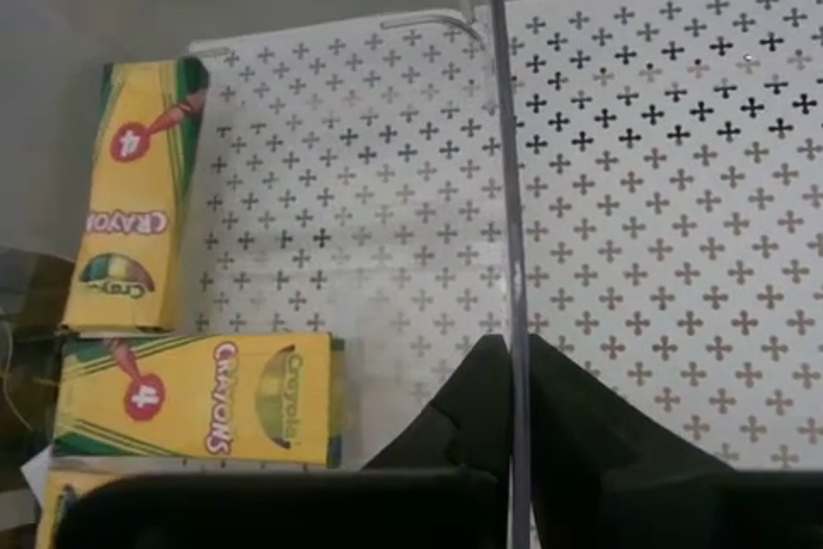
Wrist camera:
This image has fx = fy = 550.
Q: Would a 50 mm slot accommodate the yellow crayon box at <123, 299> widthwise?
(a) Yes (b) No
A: (a)
